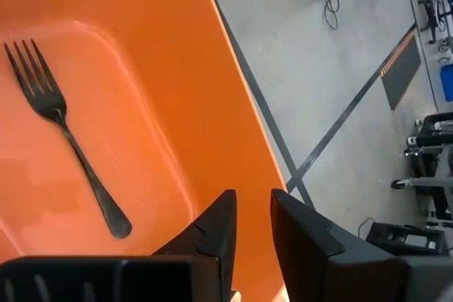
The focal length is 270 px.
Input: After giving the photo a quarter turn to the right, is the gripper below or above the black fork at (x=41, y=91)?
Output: Below.
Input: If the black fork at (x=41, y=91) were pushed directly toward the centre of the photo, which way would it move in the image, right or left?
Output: Right.
